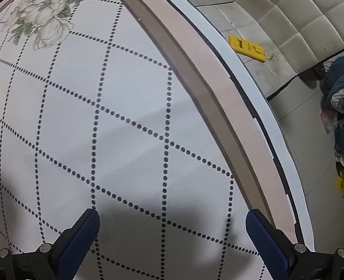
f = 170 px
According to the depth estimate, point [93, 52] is 13.1 centimetres from the camera.
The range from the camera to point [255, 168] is 13.7 centimetres.
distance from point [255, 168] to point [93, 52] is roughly 17.4 centimetres
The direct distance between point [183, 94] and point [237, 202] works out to 10.0 centimetres.
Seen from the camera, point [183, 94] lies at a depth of 13.7 centimetres.
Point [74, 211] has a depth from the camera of 11.5 centimetres.
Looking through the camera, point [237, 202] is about 13.4 centimetres away.
